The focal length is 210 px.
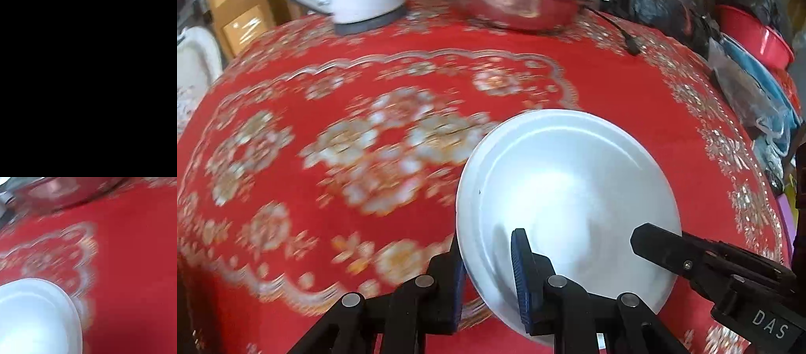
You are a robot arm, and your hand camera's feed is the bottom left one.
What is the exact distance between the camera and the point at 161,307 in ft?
0.539

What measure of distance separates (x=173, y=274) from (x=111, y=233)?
102 mm

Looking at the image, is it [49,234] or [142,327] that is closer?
[142,327]

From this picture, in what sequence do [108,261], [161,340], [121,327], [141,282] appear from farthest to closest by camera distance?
[108,261]
[141,282]
[121,327]
[161,340]

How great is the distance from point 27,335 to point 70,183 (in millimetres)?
225

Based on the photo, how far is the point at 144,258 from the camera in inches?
8.25

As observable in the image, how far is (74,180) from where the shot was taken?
291mm

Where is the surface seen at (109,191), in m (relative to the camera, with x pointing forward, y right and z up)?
(0.343, 0.039, 0.129)

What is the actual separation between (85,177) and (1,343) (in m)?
0.247

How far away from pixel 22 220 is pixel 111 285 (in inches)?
11.42

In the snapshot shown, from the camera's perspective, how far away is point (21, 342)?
0.160 m

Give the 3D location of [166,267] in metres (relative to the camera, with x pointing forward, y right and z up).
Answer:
(0.191, 0.074, 0.002)

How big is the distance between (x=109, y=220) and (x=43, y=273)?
0.113m

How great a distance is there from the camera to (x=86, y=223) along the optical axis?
29.9 centimetres

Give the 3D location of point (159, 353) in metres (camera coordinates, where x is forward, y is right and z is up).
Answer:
(0.137, 0.054, -0.060)

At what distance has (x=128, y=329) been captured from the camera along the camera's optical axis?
0.529 ft

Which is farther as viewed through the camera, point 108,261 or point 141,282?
point 108,261

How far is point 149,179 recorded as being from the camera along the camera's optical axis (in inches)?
13.11

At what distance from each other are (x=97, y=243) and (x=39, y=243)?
10.3cm

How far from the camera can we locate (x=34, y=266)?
0.277 metres

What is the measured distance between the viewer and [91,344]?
0.163 meters

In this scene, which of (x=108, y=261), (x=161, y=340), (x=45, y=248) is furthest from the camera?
(x=45, y=248)

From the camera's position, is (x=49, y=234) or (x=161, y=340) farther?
(x=49, y=234)
